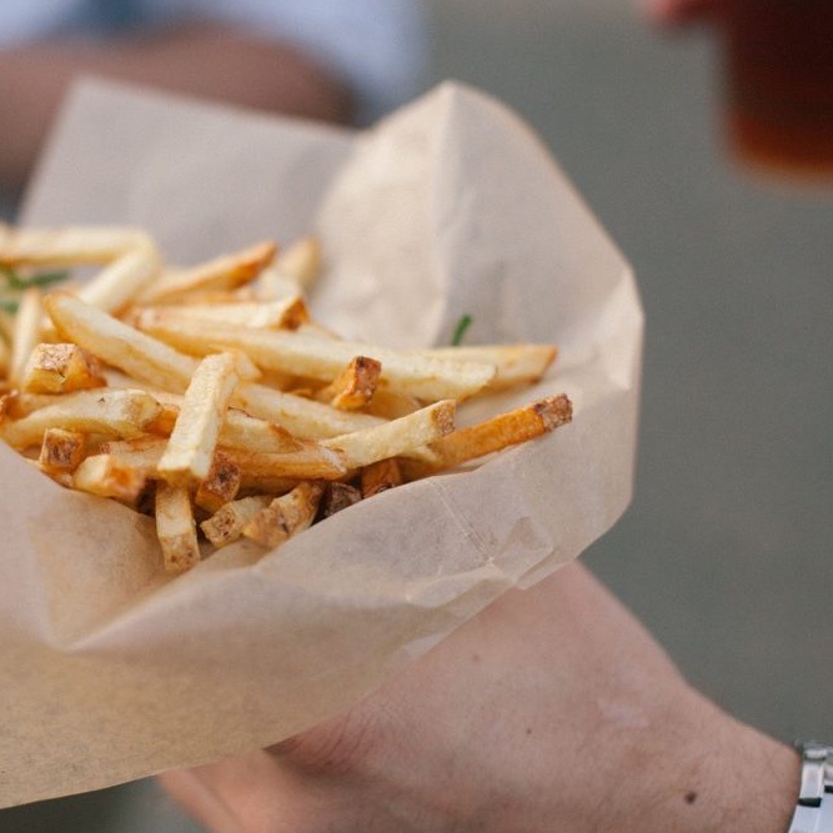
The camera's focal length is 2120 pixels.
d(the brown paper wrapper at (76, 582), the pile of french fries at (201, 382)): 2 inches
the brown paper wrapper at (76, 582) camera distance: 21 inches
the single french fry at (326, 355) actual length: 4 inches
